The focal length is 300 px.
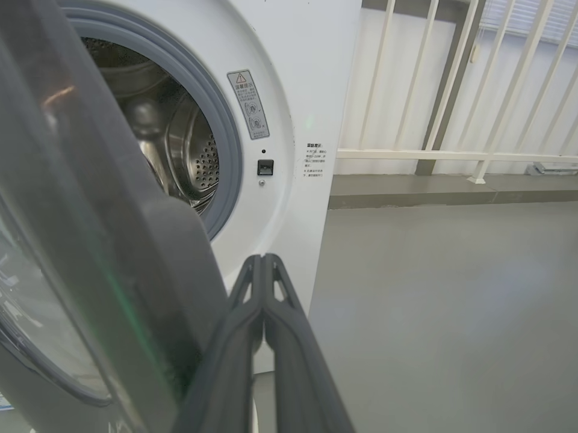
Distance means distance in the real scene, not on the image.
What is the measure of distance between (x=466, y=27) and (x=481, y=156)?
0.587m

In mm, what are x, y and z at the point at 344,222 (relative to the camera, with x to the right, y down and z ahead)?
(222, 29, 1234)

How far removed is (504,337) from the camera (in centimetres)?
76.8

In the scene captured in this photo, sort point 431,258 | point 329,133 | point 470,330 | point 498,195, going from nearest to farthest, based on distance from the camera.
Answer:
point 329,133 → point 470,330 → point 431,258 → point 498,195

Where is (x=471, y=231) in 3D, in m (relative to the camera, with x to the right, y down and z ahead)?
(0.738, 0.064, 1.246)

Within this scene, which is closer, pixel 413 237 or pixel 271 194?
pixel 271 194

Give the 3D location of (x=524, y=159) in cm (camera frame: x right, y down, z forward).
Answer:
(117.3, -28.6, 152.1)

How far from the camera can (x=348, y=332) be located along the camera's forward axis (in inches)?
28.88

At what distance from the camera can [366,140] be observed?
1.386m

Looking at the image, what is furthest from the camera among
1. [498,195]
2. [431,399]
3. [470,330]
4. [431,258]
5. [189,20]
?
[498,195]

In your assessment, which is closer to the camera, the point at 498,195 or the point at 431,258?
the point at 431,258

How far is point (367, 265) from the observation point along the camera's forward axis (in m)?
0.985

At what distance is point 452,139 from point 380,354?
3.732ft

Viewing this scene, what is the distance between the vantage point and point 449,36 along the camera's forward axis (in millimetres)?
1213

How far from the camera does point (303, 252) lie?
17.95 inches

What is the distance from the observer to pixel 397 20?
1.153 m

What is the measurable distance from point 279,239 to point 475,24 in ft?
4.011

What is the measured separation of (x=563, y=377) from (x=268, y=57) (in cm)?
90.6

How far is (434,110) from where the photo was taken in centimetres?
135.8

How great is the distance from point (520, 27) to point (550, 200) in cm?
89.3

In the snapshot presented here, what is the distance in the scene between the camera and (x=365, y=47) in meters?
1.186

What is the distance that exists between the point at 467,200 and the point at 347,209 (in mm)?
616

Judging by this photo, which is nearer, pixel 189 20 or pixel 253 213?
pixel 189 20
